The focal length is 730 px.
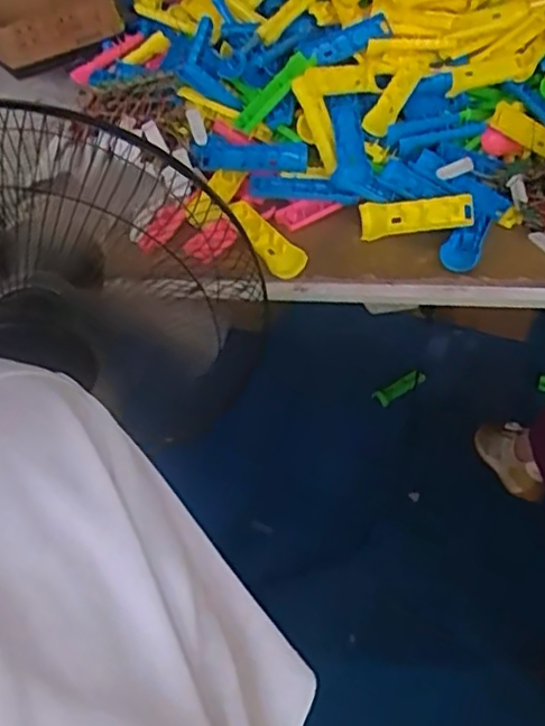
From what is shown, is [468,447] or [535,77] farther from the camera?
[468,447]

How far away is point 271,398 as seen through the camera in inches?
79.98

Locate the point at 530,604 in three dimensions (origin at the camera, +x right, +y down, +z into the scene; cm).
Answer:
(49.1, 45.7, 140.0)

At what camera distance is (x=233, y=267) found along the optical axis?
0.723m

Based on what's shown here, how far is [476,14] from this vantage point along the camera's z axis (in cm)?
129.5

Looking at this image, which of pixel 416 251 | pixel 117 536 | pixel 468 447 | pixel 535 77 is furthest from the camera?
pixel 468 447

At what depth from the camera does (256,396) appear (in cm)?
203.3

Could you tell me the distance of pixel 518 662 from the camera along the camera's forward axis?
133.6 cm

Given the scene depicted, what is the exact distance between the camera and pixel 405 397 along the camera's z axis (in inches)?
80.16

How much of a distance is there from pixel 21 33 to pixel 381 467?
1.230 meters

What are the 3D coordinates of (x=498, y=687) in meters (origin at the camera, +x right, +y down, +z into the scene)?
(0.408, 0.582, 1.340)

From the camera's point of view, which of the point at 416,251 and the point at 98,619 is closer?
the point at 98,619

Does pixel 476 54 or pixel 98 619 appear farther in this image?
pixel 476 54

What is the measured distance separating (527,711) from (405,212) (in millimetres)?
896

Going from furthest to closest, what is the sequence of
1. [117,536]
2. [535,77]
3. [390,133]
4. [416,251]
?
[535,77]
[390,133]
[416,251]
[117,536]

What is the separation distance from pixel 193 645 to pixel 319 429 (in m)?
1.698

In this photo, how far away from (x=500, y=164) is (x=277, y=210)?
385 millimetres

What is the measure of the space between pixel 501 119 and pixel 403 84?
18.8 centimetres

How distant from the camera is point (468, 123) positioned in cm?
121.6

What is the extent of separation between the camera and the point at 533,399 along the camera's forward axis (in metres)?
2.030

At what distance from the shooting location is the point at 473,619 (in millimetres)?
1448

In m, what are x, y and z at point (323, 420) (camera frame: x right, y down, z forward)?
(0.140, 0.154, 1.997)

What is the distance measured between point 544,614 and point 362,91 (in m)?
1.004
